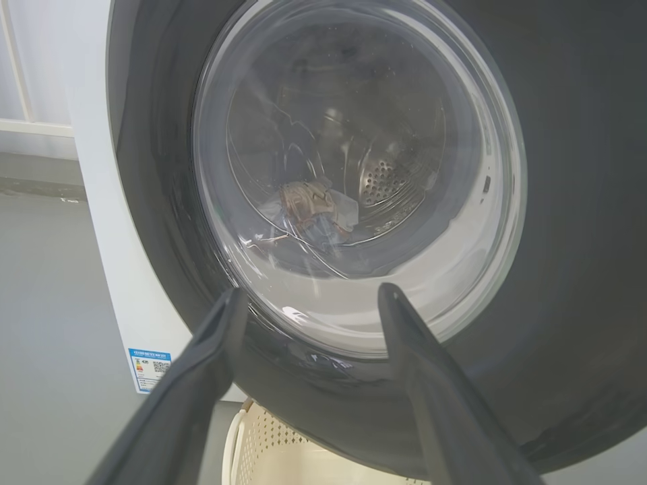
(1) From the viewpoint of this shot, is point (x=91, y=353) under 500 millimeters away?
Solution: no
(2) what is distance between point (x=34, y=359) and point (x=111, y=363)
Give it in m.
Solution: About 0.146 meters apart.
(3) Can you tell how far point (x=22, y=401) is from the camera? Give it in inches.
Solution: Its depth is about 21.1 inches.
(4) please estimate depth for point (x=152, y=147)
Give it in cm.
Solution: 32.9 centimeters, roughly.
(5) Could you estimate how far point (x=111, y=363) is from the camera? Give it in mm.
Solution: The camera is 626 millimeters from point (x=111, y=363).
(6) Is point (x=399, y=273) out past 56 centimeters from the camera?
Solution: no
